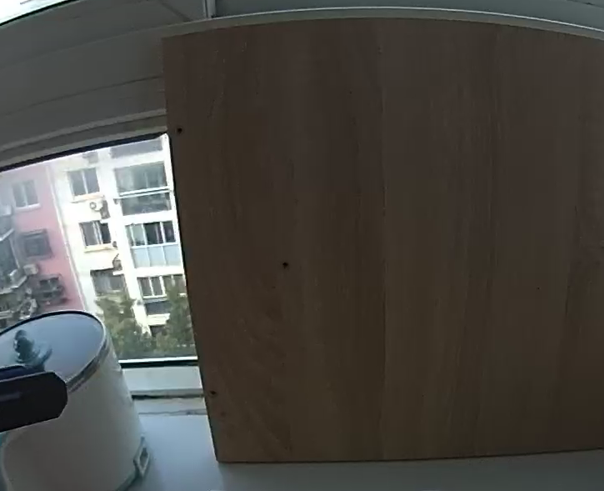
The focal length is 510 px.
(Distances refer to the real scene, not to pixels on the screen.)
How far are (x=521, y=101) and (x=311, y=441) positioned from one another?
0.37 meters

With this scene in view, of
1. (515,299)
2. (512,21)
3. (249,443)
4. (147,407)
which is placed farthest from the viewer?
(147,407)

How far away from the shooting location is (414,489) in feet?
1.44

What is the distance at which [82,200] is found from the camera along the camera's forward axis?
54.7 cm

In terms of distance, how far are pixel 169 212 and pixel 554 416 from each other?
459mm

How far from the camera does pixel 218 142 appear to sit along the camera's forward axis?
0.41 metres

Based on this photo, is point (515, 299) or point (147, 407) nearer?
point (515, 299)

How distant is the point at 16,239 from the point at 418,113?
481 millimetres

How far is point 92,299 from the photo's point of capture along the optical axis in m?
0.60

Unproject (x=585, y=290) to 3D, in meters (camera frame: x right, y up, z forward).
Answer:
(0.257, -0.029, 0.417)

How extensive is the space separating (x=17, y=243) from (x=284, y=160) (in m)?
0.37

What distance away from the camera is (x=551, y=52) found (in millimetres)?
372

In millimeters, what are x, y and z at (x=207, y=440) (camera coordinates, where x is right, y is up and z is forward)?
(-105, -209, 523)

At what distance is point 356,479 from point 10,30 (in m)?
0.56

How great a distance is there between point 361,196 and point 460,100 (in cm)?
11.3

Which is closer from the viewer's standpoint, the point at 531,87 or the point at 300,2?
the point at 531,87

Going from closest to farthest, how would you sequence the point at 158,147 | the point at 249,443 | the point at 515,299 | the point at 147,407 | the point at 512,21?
the point at 512,21, the point at 515,299, the point at 249,443, the point at 158,147, the point at 147,407

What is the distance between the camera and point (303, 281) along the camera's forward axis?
0.44 meters

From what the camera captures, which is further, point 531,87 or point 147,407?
point 147,407

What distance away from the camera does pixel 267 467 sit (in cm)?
48.1

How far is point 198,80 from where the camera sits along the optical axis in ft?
1.32

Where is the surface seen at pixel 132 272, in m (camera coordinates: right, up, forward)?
(-0.199, -0.025, 0.584)

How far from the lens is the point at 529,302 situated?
0.42m
